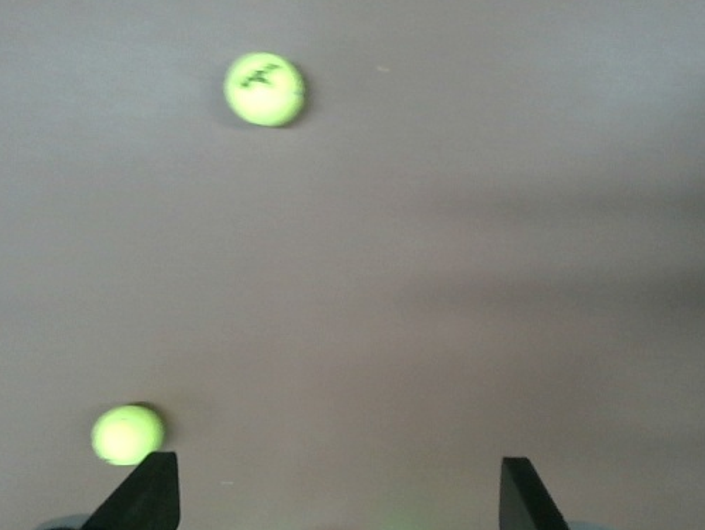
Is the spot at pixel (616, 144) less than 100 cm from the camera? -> Yes
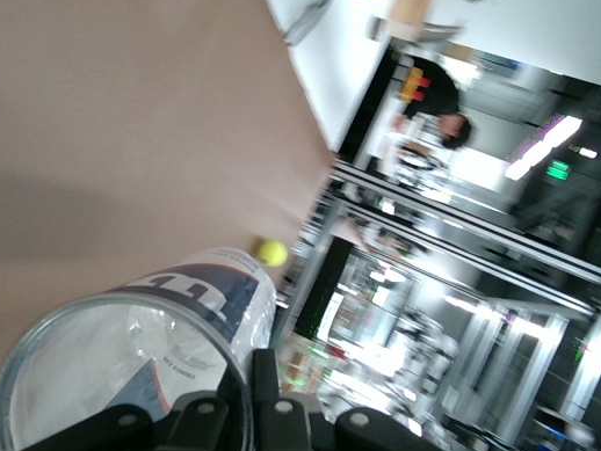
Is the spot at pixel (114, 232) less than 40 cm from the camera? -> No
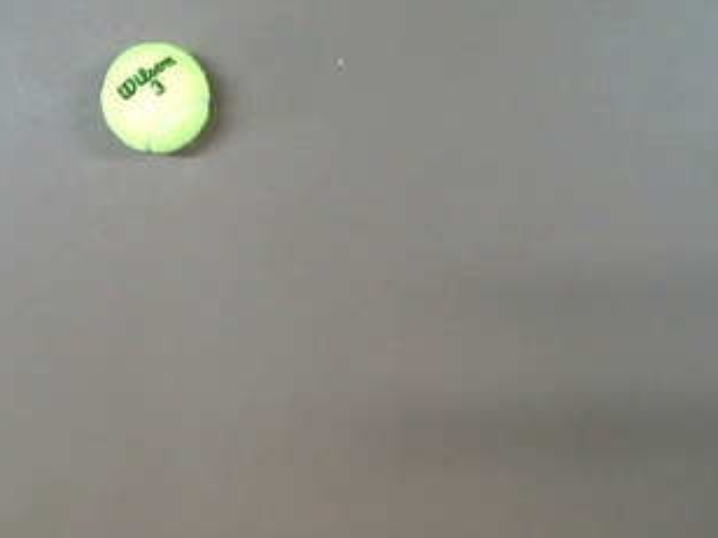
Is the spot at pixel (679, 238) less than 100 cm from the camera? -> Yes
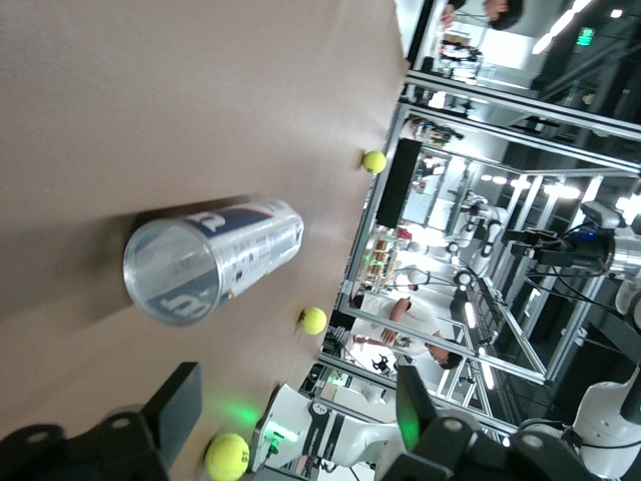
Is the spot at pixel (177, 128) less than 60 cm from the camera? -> Yes
